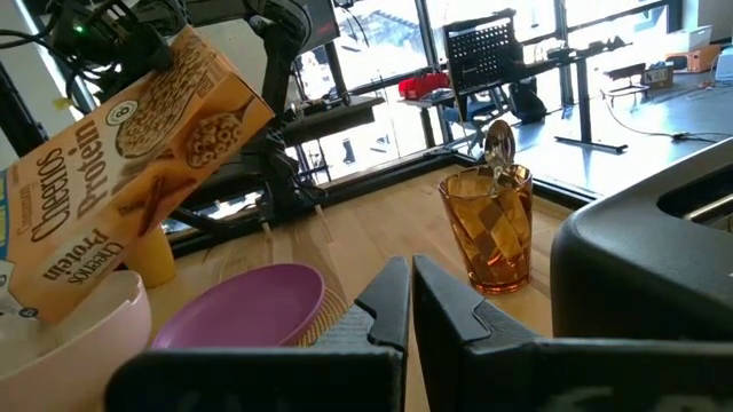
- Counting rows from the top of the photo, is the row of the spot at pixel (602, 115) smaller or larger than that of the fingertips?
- Smaller.
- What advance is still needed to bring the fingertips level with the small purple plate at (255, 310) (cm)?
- ~28.2cm.
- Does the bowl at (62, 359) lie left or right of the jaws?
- Left.
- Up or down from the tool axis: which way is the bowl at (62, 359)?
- Down.
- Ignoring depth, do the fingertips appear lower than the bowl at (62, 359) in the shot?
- No.
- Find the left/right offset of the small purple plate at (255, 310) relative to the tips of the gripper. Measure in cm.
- 15.6cm to the left.
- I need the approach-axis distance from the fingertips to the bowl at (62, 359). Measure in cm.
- ~14.7cm.
